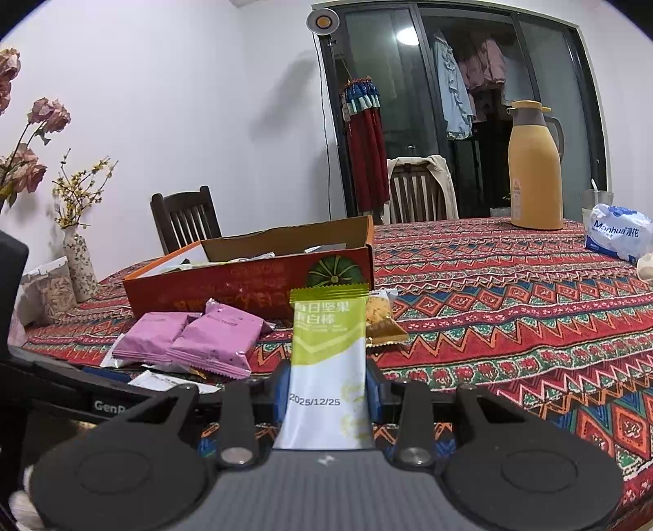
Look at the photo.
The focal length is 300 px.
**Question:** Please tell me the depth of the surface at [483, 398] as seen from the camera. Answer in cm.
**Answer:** 7.7 cm

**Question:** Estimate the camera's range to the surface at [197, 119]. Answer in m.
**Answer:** 1.272 m

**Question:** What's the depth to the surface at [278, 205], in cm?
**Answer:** 207.8 cm

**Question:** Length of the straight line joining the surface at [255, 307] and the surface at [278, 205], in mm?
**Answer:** 1884 mm

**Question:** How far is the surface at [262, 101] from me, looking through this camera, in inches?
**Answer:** 71.4 in

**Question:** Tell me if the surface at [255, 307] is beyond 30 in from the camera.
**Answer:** No

